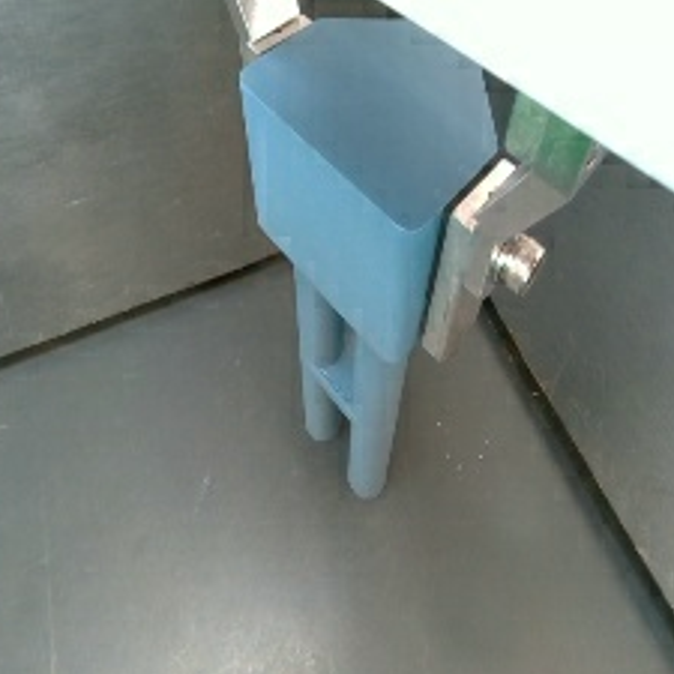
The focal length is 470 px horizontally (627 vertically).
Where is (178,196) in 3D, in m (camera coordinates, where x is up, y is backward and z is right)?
(0.060, -0.264, -0.090)

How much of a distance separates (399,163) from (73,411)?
21.0 cm

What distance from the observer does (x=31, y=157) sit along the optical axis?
239 mm

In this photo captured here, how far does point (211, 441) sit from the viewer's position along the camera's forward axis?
0.241m

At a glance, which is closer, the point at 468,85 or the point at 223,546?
the point at 468,85

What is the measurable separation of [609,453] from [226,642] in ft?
0.611

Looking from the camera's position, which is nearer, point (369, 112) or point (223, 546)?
point (369, 112)

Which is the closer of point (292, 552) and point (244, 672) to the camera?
point (244, 672)

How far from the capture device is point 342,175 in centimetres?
12.1

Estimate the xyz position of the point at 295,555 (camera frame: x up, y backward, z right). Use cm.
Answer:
(-7.6, -21.7, -2.0)

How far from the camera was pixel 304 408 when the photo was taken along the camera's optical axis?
0.250m

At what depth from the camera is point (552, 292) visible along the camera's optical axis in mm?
248

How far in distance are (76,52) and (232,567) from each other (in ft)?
0.690

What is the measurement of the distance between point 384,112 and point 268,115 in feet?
0.109

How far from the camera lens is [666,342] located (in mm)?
213

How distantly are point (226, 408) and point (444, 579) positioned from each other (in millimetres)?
126

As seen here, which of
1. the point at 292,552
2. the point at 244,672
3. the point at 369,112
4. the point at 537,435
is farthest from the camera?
the point at 537,435

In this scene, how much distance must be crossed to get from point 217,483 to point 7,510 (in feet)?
0.332

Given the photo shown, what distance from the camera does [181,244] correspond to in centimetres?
26.9

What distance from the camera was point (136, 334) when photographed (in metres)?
0.268

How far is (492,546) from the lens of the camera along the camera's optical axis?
0.725 ft

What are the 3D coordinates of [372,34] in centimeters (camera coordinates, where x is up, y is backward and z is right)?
(7.2, -14.8, 1.1)

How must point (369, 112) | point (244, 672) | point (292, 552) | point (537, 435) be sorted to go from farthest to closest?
point (537, 435)
point (292, 552)
point (244, 672)
point (369, 112)
